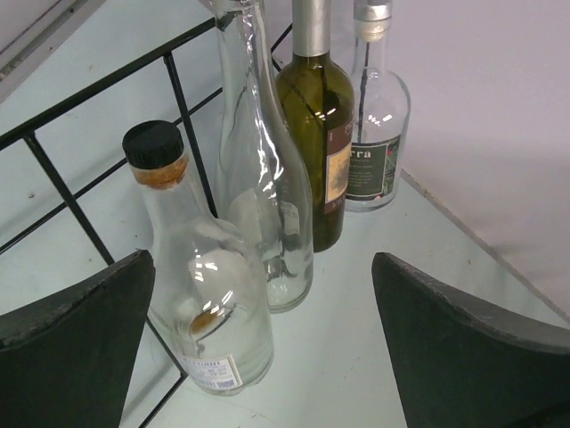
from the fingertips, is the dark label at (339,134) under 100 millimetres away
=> no
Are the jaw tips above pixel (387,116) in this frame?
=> no
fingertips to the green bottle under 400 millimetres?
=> yes
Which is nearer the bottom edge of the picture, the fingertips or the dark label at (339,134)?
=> the fingertips
